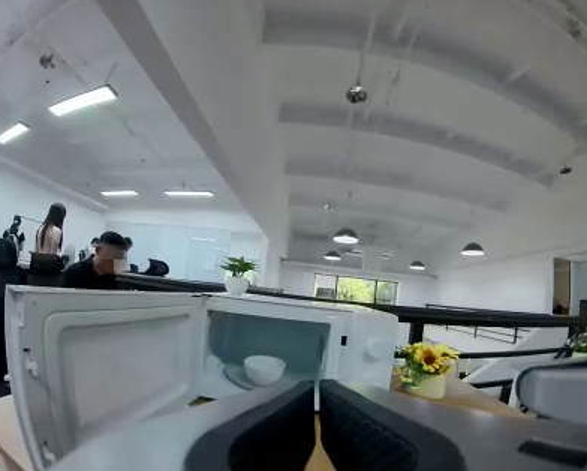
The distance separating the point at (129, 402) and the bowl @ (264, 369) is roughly 30cm.
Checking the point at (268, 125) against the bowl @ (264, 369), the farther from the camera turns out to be the point at (268, 125).
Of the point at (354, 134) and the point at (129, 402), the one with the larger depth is the point at (354, 134).
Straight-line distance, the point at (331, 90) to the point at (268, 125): 100cm.
